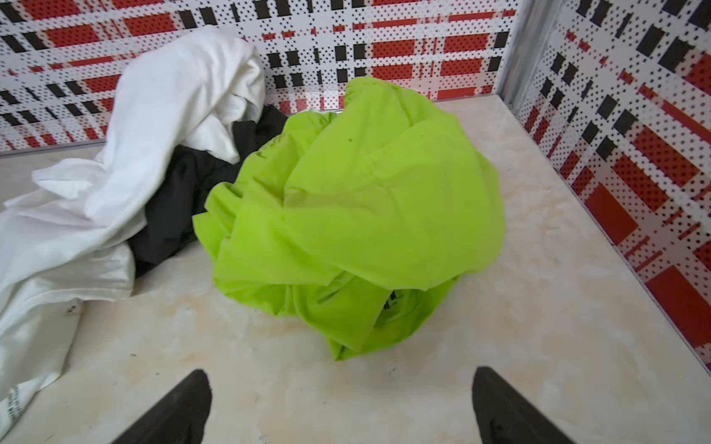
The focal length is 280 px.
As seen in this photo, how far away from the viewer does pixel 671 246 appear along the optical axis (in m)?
0.30

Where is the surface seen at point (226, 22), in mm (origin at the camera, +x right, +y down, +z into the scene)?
(-193, -278, 415)

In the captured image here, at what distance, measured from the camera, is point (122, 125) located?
0.29m

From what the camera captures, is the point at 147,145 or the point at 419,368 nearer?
the point at 419,368

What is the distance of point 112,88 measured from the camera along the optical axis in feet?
1.51

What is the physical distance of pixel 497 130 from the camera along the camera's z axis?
0.43 meters

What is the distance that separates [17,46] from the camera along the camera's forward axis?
1.299ft

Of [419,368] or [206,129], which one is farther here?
[206,129]

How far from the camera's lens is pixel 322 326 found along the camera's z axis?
0.22 metres

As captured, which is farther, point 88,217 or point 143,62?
point 143,62

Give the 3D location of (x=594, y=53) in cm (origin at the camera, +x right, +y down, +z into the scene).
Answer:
(29.4, -19.5, 36.3)

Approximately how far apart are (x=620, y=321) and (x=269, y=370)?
0.31 metres

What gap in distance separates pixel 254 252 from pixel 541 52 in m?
0.51

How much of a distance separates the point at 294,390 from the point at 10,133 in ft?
2.27

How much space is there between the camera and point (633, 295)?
0.887 ft

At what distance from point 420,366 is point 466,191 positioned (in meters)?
0.14

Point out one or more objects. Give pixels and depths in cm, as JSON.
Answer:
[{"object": "lime-green cloth", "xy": [351, 208], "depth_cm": 19.3}]

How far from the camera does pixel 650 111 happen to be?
307mm
